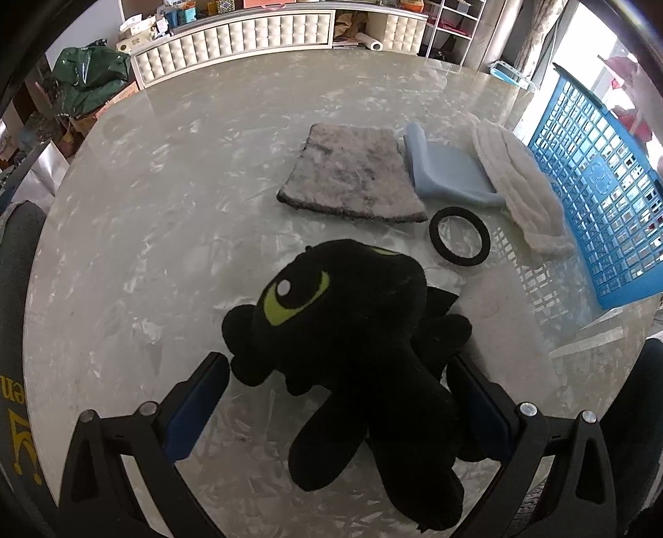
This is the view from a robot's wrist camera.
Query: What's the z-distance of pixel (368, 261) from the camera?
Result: 8.7 cm
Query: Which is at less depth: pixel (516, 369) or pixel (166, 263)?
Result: pixel (516, 369)
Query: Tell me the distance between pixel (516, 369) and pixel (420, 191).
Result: 13.1 cm
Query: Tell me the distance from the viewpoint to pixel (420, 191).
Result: 16.6 cm
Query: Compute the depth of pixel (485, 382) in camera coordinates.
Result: 7.5 cm
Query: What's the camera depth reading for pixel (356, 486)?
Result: 9.6 cm
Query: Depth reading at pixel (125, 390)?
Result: 10.5 cm
